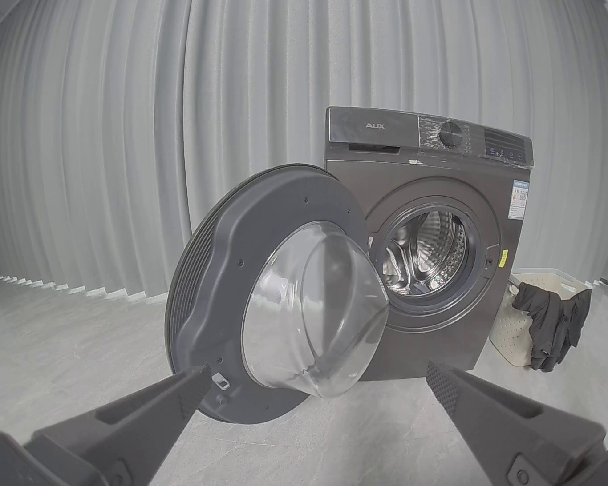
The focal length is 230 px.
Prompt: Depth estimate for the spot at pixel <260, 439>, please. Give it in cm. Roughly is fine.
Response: 53

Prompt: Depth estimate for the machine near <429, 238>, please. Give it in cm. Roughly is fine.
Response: 83

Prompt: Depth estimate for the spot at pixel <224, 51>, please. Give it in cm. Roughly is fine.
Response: 84

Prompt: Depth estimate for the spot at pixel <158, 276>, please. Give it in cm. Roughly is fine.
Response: 121

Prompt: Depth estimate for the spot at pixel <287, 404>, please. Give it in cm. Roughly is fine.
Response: 37

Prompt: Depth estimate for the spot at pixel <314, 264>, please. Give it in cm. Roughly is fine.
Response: 30

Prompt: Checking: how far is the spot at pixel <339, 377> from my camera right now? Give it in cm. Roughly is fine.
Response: 30

